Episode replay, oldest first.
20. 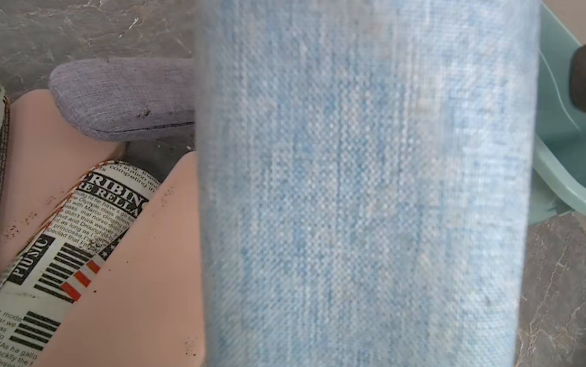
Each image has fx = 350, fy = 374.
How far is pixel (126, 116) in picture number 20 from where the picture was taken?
It's roughly 0.272 m from the lens.
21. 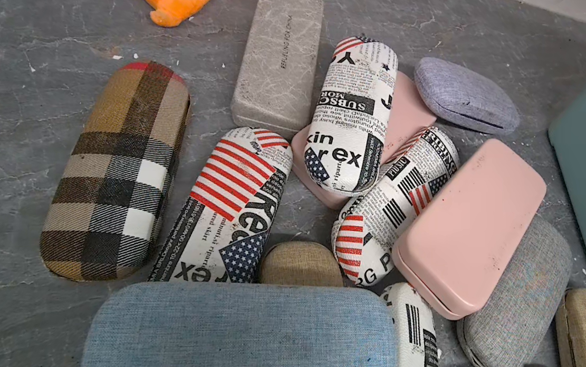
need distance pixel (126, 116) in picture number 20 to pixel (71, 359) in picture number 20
~0.150 m
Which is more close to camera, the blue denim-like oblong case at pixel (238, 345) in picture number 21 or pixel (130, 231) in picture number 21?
It looks like the blue denim-like oblong case at pixel (238, 345) in picture number 21 is nearer.
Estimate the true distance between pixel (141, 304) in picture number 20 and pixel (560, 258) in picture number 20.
Around 0.490 m.
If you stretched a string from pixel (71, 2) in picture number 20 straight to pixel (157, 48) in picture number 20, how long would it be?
Best guess: 0.083 m.
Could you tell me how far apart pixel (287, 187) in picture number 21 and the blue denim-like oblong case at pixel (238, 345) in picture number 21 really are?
That's roughly 0.150 m.
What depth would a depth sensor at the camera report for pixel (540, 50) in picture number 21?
Depth: 0.507 m.
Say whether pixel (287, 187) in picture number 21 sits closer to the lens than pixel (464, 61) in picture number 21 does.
Yes.
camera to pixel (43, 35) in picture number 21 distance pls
Approximately 0.338 m.
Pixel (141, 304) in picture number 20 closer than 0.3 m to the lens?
Yes.
